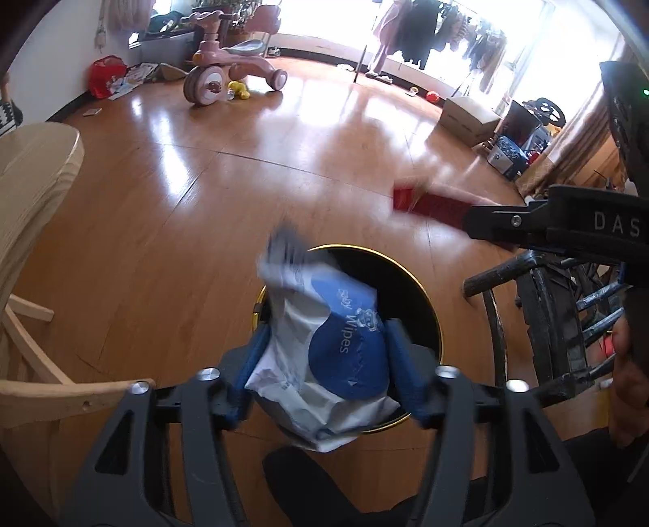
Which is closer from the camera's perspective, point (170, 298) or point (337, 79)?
point (170, 298)

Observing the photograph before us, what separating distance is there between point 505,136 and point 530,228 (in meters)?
2.367

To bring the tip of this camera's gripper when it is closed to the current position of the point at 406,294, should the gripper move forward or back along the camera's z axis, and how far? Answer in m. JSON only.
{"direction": "forward", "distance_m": 0.229}

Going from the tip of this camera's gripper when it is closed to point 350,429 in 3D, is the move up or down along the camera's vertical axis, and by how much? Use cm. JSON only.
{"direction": "down", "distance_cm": 3.2}

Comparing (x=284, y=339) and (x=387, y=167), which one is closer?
(x=284, y=339)

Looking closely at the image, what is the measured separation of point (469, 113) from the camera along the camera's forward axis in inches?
59.10

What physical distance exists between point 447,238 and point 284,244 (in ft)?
2.890

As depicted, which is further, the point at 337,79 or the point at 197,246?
the point at 337,79

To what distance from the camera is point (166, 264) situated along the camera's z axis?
1.723 ft

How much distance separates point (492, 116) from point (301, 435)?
2459 millimetres

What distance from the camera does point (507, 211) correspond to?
0.101m

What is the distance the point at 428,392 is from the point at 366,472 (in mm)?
509

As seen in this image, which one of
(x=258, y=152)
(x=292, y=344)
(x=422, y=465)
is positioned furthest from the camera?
(x=258, y=152)

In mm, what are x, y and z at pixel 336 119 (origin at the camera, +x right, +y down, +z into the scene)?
(57, -781, 1195)

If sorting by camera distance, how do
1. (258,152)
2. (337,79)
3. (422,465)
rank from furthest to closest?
(337,79)
(258,152)
(422,465)

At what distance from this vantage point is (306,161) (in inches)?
35.01

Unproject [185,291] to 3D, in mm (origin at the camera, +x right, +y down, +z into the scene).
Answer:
(-321, 64, 505)

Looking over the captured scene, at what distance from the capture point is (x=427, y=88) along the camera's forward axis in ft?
7.234

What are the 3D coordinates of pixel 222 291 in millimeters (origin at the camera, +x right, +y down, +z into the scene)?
(-234, 65, 531)

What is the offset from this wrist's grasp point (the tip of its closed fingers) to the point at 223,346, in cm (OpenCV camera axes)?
(-21.0, 13.7, 33.5)

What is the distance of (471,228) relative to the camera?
0.124 m

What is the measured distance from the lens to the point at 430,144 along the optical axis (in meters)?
1.383

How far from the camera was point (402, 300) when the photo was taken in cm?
36.6

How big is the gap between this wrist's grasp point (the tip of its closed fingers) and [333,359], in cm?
3.9

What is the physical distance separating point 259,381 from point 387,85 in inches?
116.07

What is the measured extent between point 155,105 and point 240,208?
42.25 inches

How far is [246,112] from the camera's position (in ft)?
3.398
